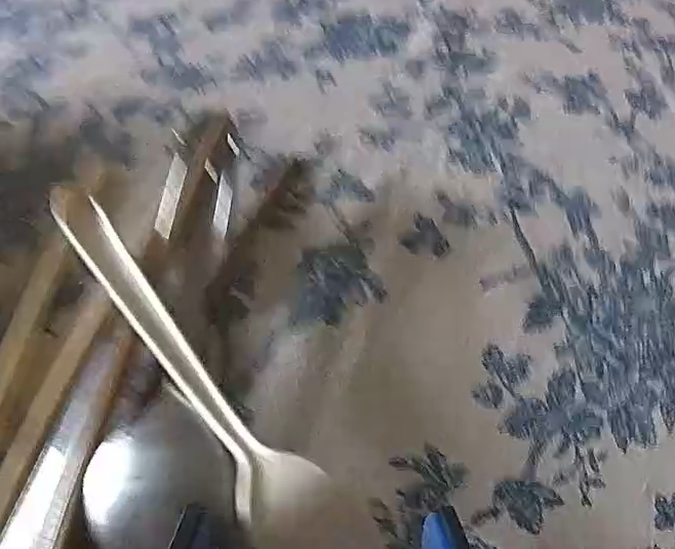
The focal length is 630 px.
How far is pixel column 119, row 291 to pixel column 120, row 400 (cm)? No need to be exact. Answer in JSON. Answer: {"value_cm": 3}
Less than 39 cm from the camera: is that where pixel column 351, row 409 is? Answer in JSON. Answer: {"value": true}
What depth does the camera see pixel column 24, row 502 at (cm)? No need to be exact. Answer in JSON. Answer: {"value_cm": 14}
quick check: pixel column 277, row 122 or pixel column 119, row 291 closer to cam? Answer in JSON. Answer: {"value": "pixel column 119, row 291"}
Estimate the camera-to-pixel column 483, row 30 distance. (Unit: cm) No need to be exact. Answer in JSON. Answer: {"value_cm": 33}
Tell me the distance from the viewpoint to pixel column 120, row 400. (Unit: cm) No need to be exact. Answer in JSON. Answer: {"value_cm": 15}
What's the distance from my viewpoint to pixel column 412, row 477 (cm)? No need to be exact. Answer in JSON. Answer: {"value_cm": 15}
